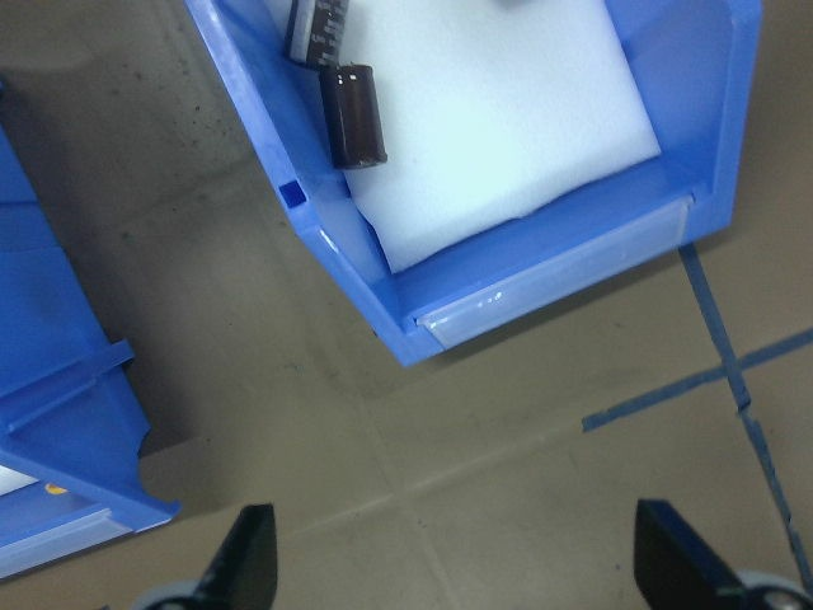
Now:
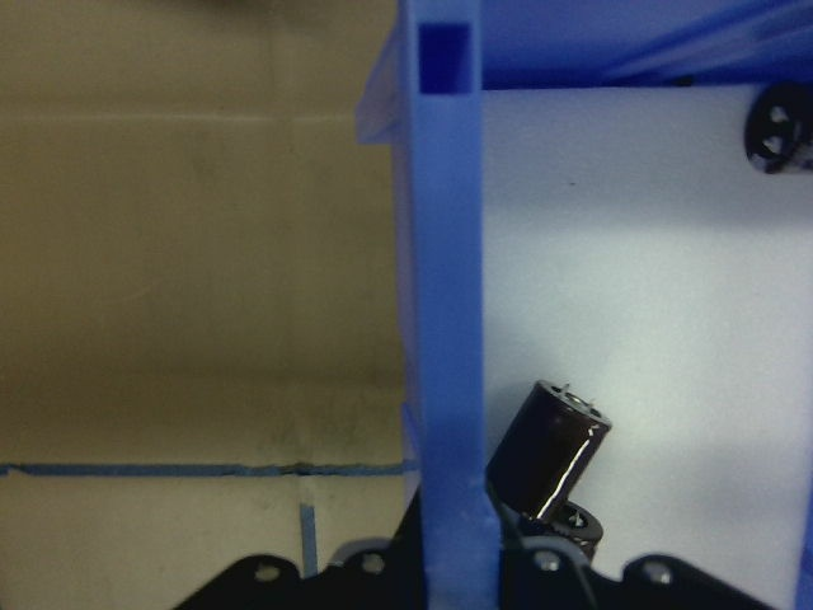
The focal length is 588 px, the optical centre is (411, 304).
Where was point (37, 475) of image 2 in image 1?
out of view
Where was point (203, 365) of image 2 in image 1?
out of view
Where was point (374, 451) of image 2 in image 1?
out of view
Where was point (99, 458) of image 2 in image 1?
out of view
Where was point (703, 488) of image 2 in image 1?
out of view
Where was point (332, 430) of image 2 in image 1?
out of view
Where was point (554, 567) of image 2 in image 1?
on the gripper
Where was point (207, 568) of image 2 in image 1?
out of view
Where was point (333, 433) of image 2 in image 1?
out of view
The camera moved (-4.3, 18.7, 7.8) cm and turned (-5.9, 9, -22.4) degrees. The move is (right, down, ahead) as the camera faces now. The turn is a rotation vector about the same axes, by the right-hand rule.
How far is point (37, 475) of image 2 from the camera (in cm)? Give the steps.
In image 1: out of view, so can't triangulate
Depth ~ 40.3 cm
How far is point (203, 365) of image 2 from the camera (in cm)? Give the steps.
In image 1: out of view, so can't triangulate
Depth ~ 38.3 cm
